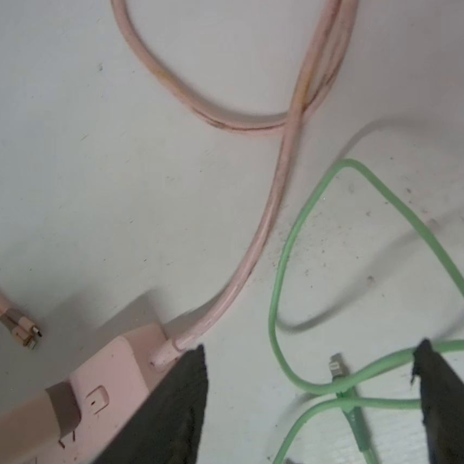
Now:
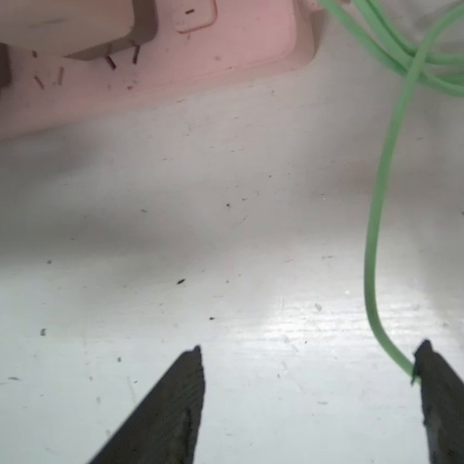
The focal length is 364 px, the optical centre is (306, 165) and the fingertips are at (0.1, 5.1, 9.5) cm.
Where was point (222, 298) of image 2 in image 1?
out of view
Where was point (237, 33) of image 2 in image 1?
[121, 406]
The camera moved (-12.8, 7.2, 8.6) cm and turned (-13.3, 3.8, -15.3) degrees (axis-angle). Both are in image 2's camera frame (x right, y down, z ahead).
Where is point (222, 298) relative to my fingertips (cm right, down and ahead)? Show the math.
In image 1: out of view, so can't triangulate
Estimated depth ≈ 17.4 cm
Right of the camera ≈ -4.0 cm
Down from the camera ≈ 5.9 cm
Offset = (right, down, depth) − fingertips = (-4.0, 5.9, 17.4) − (0.1, 5.1, 9.5) = (-4.1, 0.8, 7.9) cm
Would closing now pinch that exact spot? no
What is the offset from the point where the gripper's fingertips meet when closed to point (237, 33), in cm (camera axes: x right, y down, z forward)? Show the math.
In image 1: (121, 406)
Lens distortion: small, but non-square pixels can throw off triangulation
Estimated depth ≈ 13.0 cm
Right of the camera ≈ -2.5 cm
Down from the camera ≈ -4.4 cm
Offset = (right, down, depth) − fingertips = (-2.5, -4.4, 13.0) − (0.1, 5.1, 9.5) = (-2.6, -9.5, 3.5) cm
Would closing now pinch that exact spot? no
